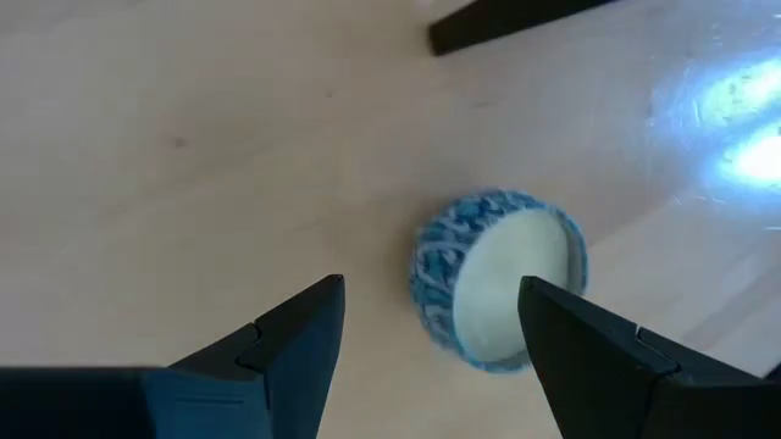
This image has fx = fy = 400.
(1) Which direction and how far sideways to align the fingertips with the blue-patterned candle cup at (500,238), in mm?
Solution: 25 mm right
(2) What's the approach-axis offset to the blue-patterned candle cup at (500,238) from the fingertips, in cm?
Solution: 2.3 cm
